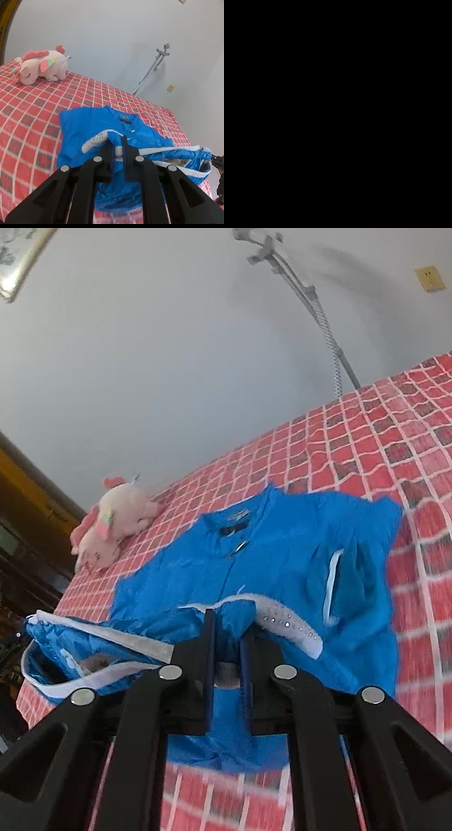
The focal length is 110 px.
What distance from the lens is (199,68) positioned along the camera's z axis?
3.300 ft

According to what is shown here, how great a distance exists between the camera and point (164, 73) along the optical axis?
42.52 inches

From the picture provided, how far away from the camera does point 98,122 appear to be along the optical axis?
359 mm

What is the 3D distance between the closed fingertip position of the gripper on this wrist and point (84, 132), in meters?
0.176

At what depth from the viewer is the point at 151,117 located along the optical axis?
0.663 meters

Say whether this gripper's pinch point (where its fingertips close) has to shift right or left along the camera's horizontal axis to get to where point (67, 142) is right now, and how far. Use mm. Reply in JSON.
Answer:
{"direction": "left", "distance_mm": 117}

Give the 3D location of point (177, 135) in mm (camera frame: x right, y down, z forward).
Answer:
(470, 170, 642)

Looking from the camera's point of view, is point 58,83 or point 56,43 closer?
point 58,83

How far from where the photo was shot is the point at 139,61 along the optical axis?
996 mm

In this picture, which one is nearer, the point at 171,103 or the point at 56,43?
the point at 56,43

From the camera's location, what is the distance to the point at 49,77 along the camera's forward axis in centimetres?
44.6

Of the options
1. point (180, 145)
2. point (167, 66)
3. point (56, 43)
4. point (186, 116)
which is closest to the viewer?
point (180, 145)

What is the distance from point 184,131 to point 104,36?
163.6 centimetres

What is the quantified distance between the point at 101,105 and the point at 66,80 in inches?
10.06

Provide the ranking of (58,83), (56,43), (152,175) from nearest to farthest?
(152,175), (58,83), (56,43)

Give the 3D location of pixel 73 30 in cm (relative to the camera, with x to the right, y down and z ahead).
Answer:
(-38.2, -78.4, 74.7)

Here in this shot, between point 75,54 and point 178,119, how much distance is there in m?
1.732

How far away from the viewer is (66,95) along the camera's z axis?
44.4 centimetres

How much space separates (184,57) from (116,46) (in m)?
0.831

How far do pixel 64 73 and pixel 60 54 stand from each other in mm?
110

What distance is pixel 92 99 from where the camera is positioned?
0.510 meters

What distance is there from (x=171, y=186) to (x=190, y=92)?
5.524ft

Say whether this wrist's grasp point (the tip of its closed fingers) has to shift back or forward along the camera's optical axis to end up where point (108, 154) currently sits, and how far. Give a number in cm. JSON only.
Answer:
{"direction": "back", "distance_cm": 4.3}

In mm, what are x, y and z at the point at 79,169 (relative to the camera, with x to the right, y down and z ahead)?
(-27, 45, 72)

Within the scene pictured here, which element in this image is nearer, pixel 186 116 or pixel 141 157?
pixel 141 157

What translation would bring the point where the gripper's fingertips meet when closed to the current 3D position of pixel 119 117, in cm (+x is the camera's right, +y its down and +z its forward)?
(2.8, -1.2, 34.3)

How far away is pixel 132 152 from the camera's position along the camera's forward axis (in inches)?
3.60
